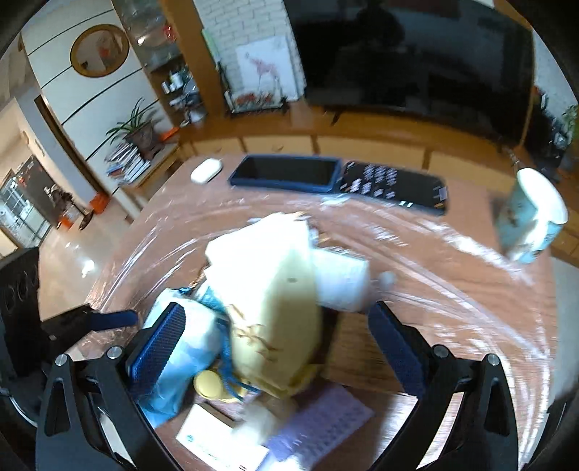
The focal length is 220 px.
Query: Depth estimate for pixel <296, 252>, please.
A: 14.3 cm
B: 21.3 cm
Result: A
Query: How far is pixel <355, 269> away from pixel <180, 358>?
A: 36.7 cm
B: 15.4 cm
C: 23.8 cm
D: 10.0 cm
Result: B
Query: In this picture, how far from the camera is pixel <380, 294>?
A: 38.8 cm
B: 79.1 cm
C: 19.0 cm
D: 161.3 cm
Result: C
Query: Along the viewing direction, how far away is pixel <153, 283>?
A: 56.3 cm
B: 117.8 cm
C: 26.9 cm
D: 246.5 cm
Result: C
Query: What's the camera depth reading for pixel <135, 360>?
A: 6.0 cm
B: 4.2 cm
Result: A
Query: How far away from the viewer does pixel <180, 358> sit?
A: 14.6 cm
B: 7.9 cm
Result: A
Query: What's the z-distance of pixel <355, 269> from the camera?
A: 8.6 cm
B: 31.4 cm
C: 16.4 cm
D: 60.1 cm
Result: C
